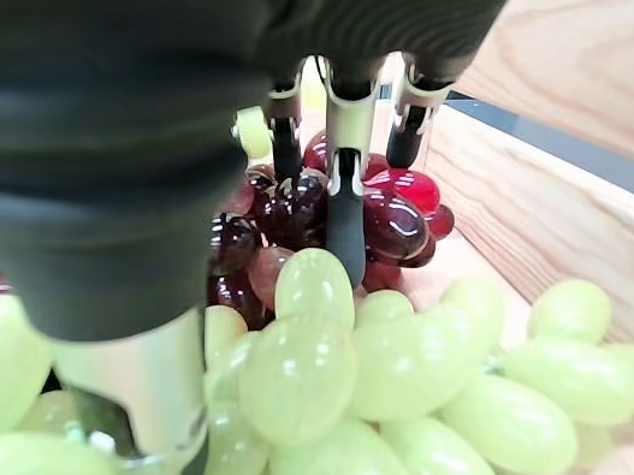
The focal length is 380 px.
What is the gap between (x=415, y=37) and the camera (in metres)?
0.080

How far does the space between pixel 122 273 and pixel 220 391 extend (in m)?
0.069

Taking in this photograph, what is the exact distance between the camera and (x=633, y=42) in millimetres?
179

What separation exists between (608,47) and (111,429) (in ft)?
0.810

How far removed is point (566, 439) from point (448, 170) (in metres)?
0.236

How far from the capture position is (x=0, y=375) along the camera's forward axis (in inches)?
3.35

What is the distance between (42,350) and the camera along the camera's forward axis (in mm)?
96

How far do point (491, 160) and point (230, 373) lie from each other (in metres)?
0.229

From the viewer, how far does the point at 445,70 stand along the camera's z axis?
10.6 centimetres

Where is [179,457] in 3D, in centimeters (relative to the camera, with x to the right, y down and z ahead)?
(-2.9, 4.6, 7.5)

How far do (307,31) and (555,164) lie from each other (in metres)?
0.199

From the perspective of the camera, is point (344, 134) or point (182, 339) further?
point (344, 134)

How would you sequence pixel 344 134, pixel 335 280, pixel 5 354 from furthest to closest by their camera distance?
1. pixel 344 134
2. pixel 335 280
3. pixel 5 354

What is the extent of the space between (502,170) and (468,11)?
20.0cm

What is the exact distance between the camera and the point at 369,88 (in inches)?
5.48

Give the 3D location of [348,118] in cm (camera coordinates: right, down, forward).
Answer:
(1.1, -4.4, 14.8)

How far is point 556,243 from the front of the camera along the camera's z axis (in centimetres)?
21.3

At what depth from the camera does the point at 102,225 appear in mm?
48

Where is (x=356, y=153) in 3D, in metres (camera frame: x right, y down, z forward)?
(0.016, -0.035, 0.162)

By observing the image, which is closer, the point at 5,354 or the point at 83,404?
the point at 83,404

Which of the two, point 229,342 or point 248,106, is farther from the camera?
point 229,342

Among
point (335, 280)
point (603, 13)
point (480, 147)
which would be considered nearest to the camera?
point (335, 280)

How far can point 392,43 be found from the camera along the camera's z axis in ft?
0.260
